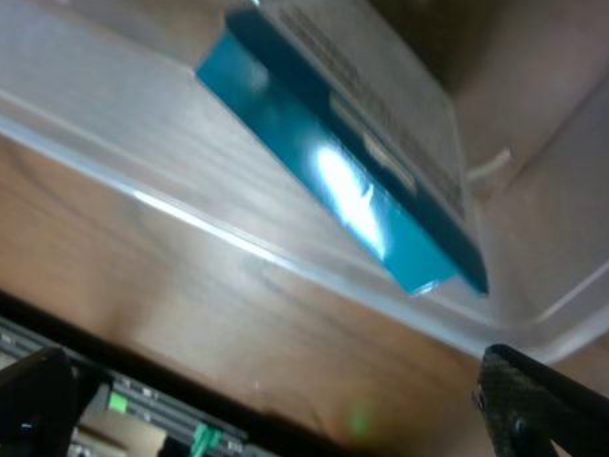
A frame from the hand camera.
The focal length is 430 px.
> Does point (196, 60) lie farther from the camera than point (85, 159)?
yep
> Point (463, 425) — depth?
34.6 cm
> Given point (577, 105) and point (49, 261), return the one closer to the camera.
point (577, 105)
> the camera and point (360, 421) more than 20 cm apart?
yep
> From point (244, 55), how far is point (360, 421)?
35.1 cm
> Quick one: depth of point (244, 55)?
8.4 cm
